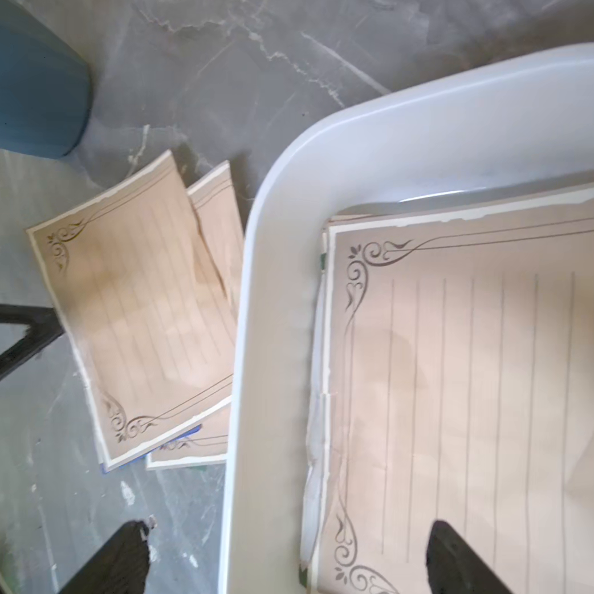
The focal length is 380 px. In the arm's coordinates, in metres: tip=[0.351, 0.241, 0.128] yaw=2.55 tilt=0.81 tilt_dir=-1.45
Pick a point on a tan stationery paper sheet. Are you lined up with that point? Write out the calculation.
Tan stationery paper sheet: at (487, 310)
Where the gripper would land if lowered straight down: (407, 461)
Error right in the picture ≈ 0.037 m
Error up in the picture ≈ 0.065 m
Picture right, in the arm's axes = (cos(yaw), sin(yaw)) = (cos(2.55), sin(2.55)) = (-0.830, 0.558)
Picture up, in the arm's axes = (-sin(yaw), cos(yaw)) = (-0.558, -0.830)
Move = error right × picture right + error up × picture up = 0.037 × (-0.830, 0.558) + 0.065 × (-0.558, -0.830) = (-0.067, -0.033) m
New position = tip + move = (0.351, 0.241) + (-0.067, -0.033) = (0.284, 0.208) m
Distance to move = √((-0.067)² + (-0.033)²) = 0.075 m
Lined up (within 0.02 m)? 0.075 ≥ 0.02, so no
